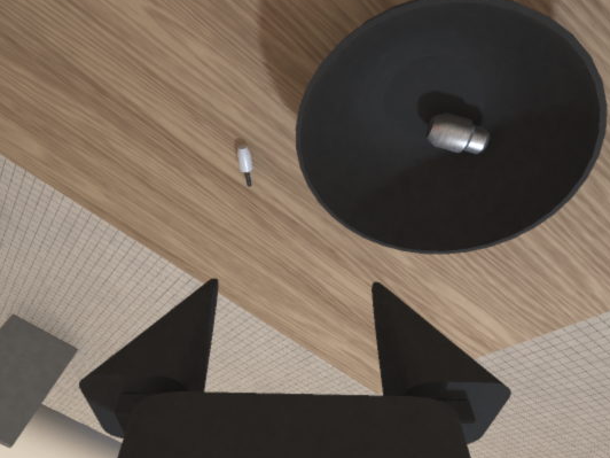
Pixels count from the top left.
- Can you tell how far pixel (365, 203) is from the camera (cm)? Reply in plain English.
- Its depth is about 30.6 centimeters.
- Determine whether pixel (433, 179) is positioned farther from the camera than the plug near (456, 133). Reply YES or NO.
- YES.
- Which is the closer of the two, pixel (602, 349) or the bowl near (464, 77)? Reply in plain English.
- Closer: the bowl near (464, 77)
